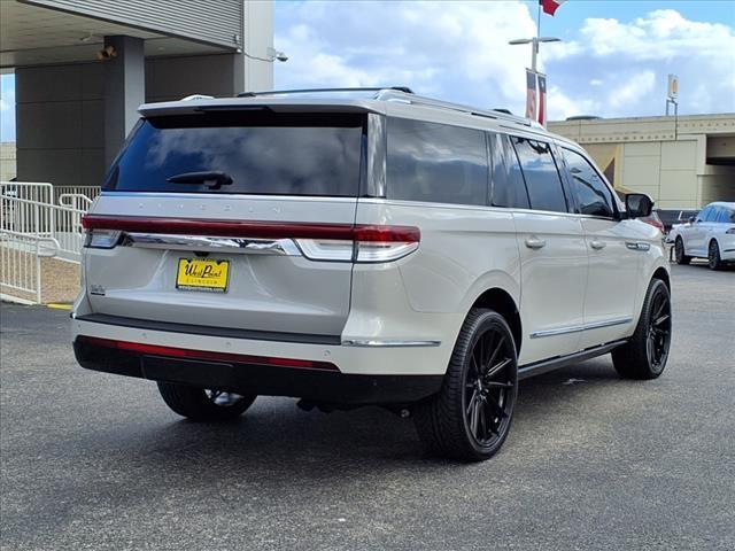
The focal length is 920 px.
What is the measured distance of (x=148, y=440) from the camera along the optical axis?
5641mm

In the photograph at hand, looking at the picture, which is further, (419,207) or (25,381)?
(25,381)

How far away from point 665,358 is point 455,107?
3628 mm

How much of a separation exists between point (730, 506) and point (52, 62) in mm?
23994

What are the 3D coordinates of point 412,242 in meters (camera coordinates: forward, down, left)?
(4.49, -0.16, -0.22)

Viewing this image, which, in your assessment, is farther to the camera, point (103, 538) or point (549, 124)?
point (549, 124)

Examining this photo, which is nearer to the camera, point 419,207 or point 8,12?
point 419,207

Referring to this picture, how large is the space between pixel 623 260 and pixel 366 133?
10.4 ft

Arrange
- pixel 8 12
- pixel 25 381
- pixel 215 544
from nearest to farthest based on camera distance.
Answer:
pixel 215 544, pixel 25 381, pixel 8 12

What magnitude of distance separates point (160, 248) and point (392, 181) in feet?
4.08

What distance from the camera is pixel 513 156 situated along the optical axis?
5.78 metres

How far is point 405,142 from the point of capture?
4.79 m

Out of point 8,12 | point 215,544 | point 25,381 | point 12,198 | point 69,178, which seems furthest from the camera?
point 69,178

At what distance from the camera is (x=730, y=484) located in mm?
4836

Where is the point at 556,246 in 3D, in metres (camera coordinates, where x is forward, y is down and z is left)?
(5.92, -0.19, -1.21)

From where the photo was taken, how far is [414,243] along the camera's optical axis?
4.50 m

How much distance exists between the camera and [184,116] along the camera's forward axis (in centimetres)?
500

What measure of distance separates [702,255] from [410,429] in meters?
19.4

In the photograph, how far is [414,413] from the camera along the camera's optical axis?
4.90 m

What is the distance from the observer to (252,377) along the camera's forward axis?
14.6 feet

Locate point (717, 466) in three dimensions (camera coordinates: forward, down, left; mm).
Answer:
(5164, 1069, -1955)

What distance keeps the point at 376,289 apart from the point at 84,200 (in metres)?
16.4

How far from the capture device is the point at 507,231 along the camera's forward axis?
534 cm
